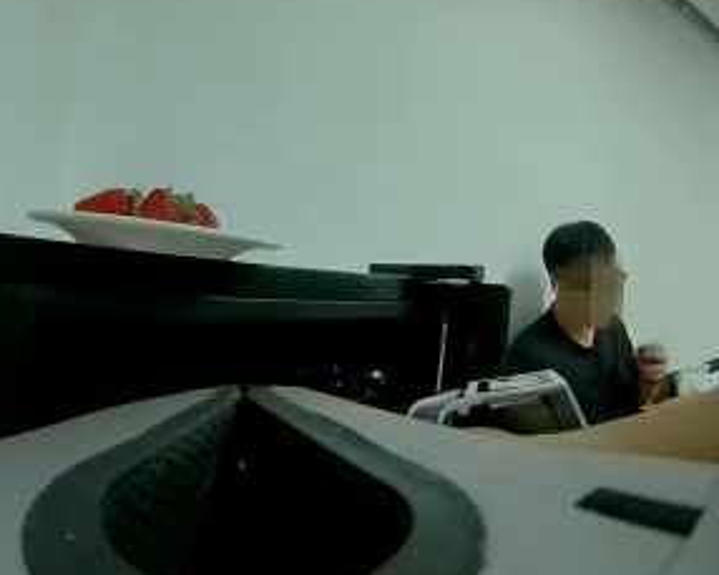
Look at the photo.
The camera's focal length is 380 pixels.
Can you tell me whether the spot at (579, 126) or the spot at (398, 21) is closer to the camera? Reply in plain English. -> Going with the spot at (398, 21).
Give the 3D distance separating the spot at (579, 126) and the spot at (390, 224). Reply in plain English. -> Just about 0.932 m.
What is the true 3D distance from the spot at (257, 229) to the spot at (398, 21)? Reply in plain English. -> Roughly 0.786 m in a straight line.
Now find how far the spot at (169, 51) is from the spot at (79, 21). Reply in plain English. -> Just about 0.257 m.
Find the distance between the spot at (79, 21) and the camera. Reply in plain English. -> About 0.610 m.
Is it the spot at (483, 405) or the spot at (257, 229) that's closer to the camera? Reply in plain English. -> The spot at (483, 405) is the nearer one.
